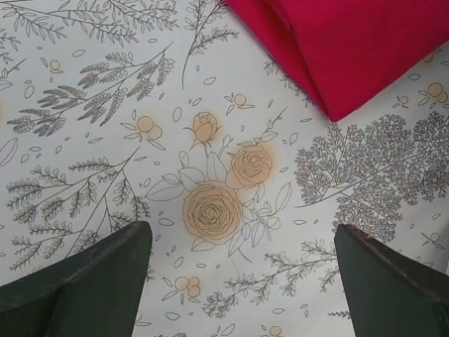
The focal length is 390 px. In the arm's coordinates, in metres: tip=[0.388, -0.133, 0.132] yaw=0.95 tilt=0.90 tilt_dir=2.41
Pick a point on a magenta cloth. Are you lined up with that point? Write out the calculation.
Magenta cloth: pixel (347, 15)
Where the gripper would land if it went straight down: (223, 214)
Offset right in the picture ≈ 0.075 m
Offset up in the picture ≈ 0.125 m
Picture right, in the arm's axes = (cos(yaw), sin(yaw)) = (cos(0.95), sin(0.95)) = (0.582, 0.813)
Picture up, in the arm's axes = (-sin(yaw), cos(yaw)) = (-0.813, 0.582)
Move = offset right × picture right + offset up × picture up = 0.075 × (0.582, 0.813) + 0.125 × (-0.813, 0.582) = (-0.058, 0.134) m
Target = tip + move = (0.388, -0.133) + (-0.058, 0.134) = (0.330, 0.001) m
Length of the move = √((-0.058)² + 0.134²) = 0.146 m
Lined up (within 0.02 m)? 0.146 ≥ 0.02, so no
